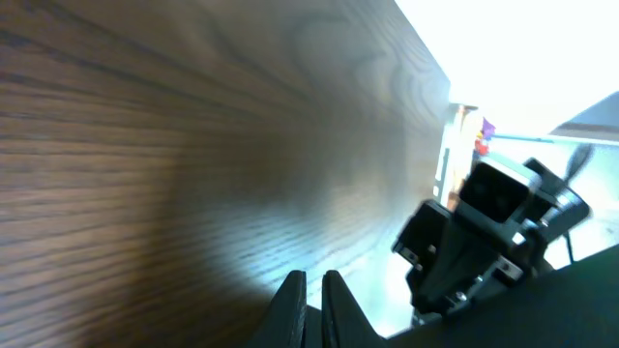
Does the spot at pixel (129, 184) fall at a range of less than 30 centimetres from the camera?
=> yes
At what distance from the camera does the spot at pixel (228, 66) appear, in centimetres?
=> around 17.7 centimetres
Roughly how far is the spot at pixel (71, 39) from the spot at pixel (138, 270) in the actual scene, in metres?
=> around 0.102 metres
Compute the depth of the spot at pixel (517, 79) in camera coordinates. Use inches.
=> around 31.0 inches
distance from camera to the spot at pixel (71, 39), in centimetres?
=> around 11.2 centimetres
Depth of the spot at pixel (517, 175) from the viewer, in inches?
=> around 8.7 inches
